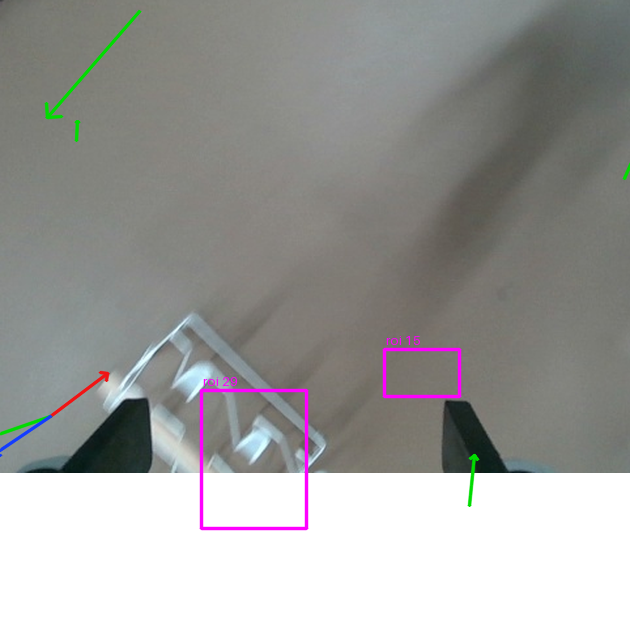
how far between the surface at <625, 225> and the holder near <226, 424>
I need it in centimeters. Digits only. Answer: 60.1
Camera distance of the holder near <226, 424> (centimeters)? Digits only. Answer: 60.0
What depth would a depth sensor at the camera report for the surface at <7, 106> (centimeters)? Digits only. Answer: 58.0
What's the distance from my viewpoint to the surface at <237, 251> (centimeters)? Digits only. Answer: 61.2
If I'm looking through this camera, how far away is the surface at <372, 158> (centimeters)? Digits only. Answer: 64.5
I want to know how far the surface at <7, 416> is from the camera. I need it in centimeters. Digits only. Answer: 56.4
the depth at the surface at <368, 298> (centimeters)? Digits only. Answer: 63.5
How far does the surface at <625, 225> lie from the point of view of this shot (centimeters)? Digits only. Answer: 69.8
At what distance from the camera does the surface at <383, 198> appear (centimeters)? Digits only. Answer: 64.4
